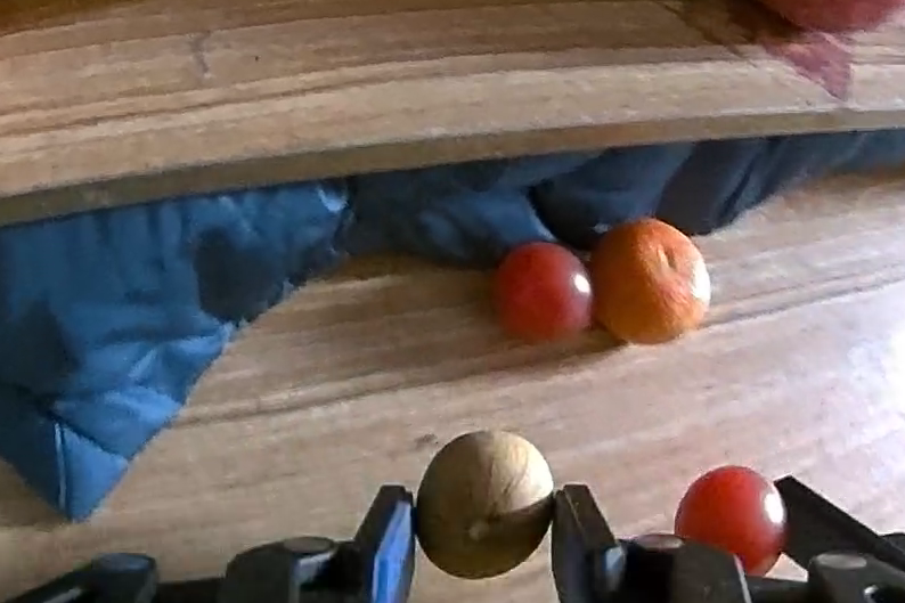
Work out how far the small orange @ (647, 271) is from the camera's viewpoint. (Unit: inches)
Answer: About 8.1 in
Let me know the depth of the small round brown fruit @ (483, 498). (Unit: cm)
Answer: About 14.3 cm
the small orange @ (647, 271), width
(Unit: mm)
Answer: About 30 mm
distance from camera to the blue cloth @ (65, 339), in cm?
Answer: About 15.3 cm
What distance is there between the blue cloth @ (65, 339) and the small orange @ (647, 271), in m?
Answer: About 0.135 m
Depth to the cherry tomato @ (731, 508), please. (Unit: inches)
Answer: About 6.4 in
